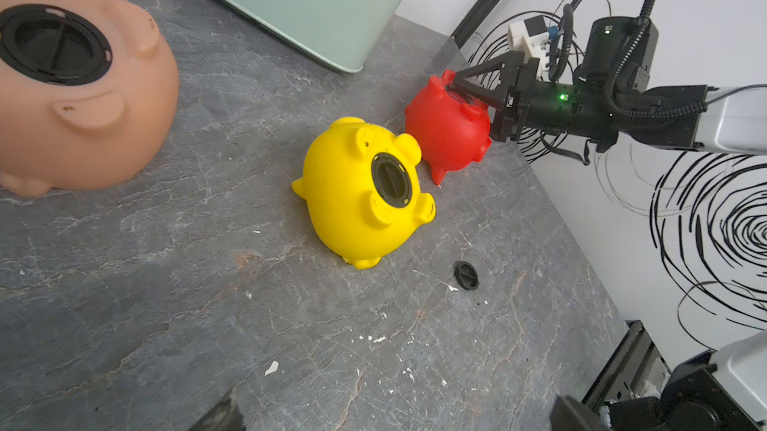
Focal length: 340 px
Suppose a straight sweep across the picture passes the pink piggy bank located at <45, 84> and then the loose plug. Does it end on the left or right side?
Right
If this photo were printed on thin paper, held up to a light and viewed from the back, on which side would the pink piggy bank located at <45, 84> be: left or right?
Right
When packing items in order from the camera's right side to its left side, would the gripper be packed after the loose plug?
Yes
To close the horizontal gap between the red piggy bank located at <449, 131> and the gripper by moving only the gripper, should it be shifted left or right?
Right
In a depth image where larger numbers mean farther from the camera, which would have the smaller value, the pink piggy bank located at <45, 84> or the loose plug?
The pink piggy bank
